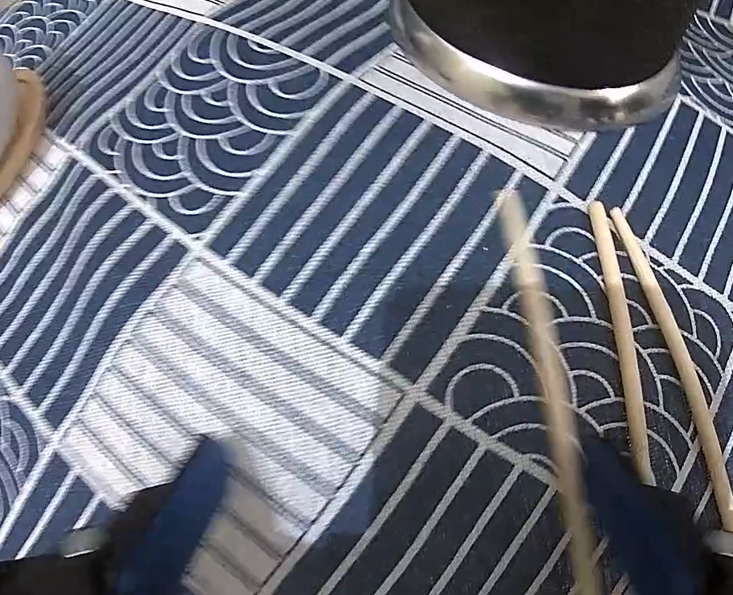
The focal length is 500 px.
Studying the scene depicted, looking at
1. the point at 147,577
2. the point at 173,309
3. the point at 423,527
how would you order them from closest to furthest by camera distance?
1. the point at 147,577
2. the point at 423,527
3. the point at 173,309

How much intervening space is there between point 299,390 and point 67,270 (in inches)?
3.48

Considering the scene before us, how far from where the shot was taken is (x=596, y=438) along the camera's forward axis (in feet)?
0.370

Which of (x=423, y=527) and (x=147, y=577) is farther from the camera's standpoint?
(x=423, y=527)

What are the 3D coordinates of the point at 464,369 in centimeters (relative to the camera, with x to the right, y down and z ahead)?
(2.5, 1.8, 12.2)

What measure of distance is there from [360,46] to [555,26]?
0.233 ft

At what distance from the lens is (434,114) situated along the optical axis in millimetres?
148

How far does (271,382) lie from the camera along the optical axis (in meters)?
0.124

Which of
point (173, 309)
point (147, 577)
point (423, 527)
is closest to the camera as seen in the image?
point (147, 577)

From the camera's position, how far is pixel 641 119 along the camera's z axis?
5.69 inches

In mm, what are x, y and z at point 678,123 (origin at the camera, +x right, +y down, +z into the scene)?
(111, -64, 144)

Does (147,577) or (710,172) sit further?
(710,172)

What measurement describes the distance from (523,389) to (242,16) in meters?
0.172

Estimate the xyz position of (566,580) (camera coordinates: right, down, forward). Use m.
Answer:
(0.049, 0.071, 0.102)

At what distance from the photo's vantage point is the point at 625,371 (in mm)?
117

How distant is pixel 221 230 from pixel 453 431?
8.5 centimetres

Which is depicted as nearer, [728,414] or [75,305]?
[728,414]

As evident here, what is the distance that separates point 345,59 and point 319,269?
8.0cm

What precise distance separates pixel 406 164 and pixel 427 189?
0.010 metres

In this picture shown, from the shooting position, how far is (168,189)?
147 millimetres

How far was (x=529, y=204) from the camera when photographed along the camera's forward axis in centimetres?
13.6

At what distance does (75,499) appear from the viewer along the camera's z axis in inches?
4.57

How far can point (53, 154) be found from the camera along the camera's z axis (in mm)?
158
